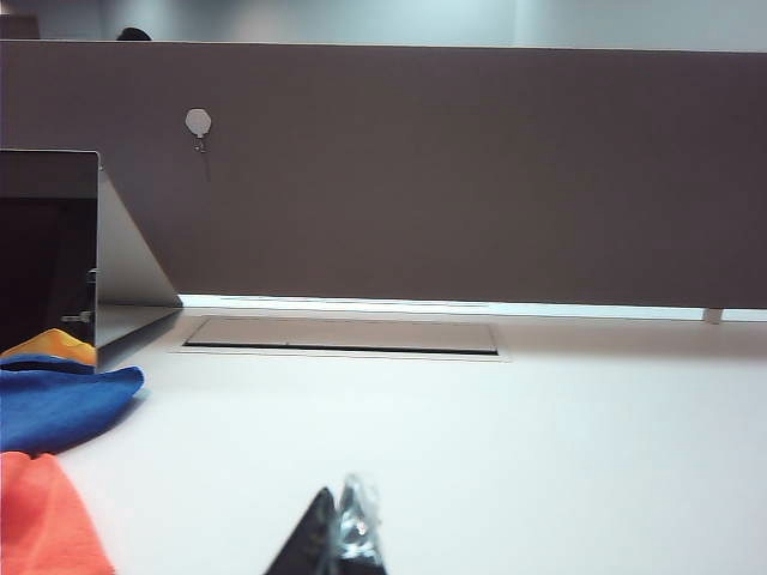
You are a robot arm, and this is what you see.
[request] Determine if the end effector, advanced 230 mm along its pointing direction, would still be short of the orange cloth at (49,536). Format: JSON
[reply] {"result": false}
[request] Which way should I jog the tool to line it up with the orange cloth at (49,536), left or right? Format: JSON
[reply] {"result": "left"}
